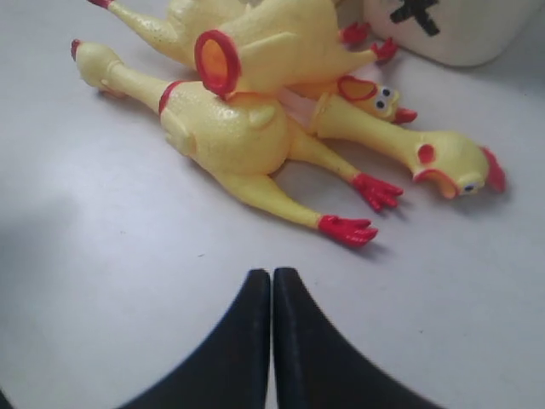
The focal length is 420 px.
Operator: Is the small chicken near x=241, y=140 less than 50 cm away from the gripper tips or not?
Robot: yes
